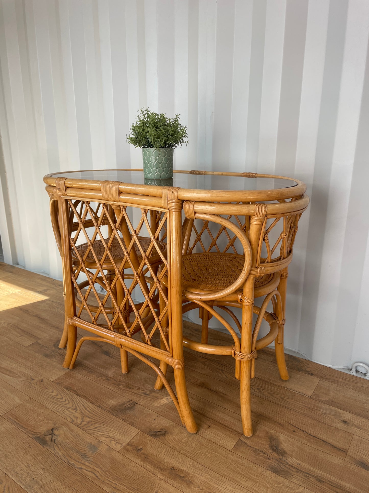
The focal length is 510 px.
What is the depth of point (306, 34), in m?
1.768
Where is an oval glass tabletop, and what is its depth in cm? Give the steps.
Position in the image: (184, 179)
Edges: (48, 175), (295, 185)
Size in pixels = √((295 - 48)² + (185 - 175)²) = 247 px
Physical size ≈ 81.3 cm
Depth = focal length · physical size / size in pixels = 510 · 81.3 / 247 = 167.9 cm
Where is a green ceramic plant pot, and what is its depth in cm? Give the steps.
Position in the image: (158, 162)
Edges: (146, 147), (169, 177)
Size in pixels = √((169 - 146)² + (177 - 147)²) = 38 px
Physical size ≈ 12.9 cm
Depth = focal length · physical size / size in pixels = 510 · 12.9 / 38 = 173.1 cm
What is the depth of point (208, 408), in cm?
170.1
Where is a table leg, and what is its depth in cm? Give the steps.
Position in the image: (178, 316)
Edges: (172, 199), (190, 432)
Size in pixels = √((190 - 172)² + (432 - 199)²) = 234 px
Physical size ≈ 70.5 cm
Depth = focal length · physical size / size in pixels = 510 · 70.5 / 234 = 153.7 cm
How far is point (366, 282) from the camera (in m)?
1.823
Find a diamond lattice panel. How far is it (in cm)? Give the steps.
Position in the image: (120, 266)
Edges: (102, 203), (148, 343)
Size in pixels = √((148 - 102)² + (343 - 203)²) = 147 px
Physical size ≈ 51.5 cm
Depth = focal length · physical size / size in pixels = 510 · 51.5 / 147 = 178.7 cm
